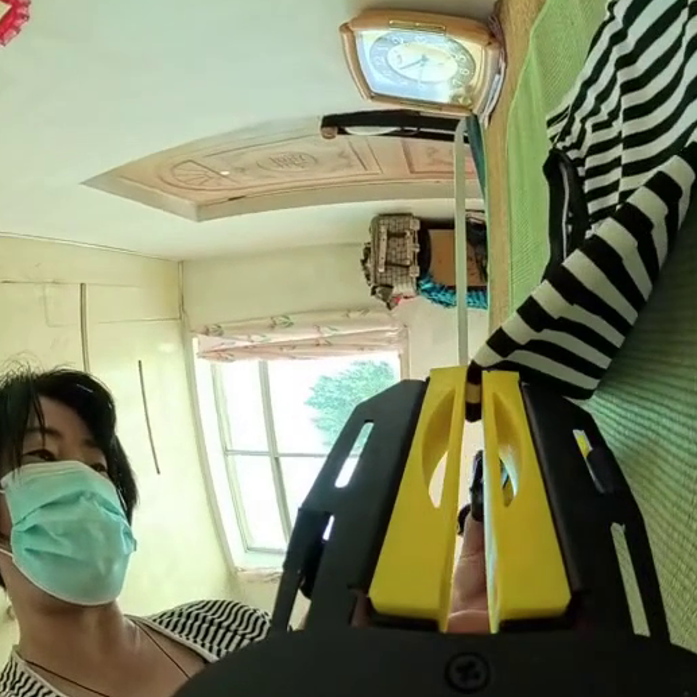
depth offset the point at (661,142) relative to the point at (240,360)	-3.37 m
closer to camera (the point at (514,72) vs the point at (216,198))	the point at (514,72)
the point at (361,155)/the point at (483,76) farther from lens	the point at (361,155)
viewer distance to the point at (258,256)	3.35 m
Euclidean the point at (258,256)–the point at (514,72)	3.01 m
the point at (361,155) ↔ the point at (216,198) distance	1.04 m
